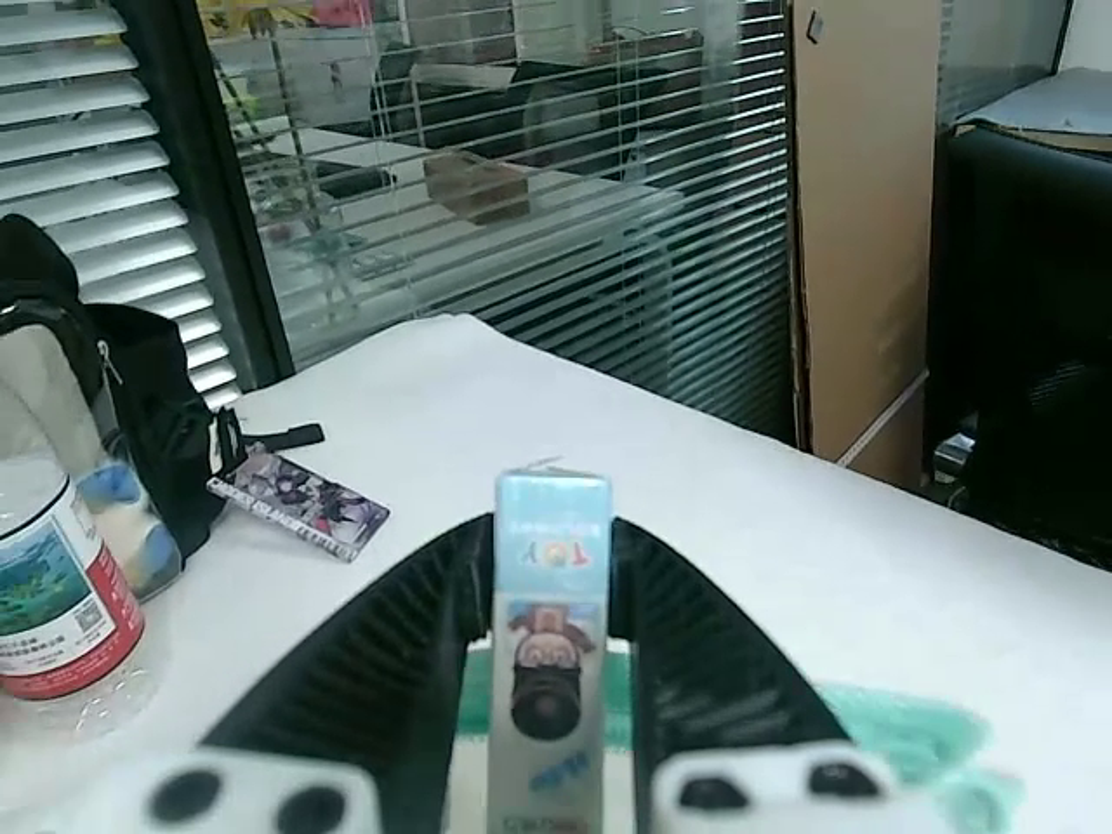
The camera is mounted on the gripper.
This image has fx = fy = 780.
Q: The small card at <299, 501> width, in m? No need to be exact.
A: 0.04
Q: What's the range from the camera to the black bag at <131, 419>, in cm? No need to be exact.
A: 41
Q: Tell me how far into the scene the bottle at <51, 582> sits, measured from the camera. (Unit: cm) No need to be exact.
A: 32
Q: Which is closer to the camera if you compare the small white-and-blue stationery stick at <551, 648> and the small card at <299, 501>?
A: small white-and-blue stationery stick
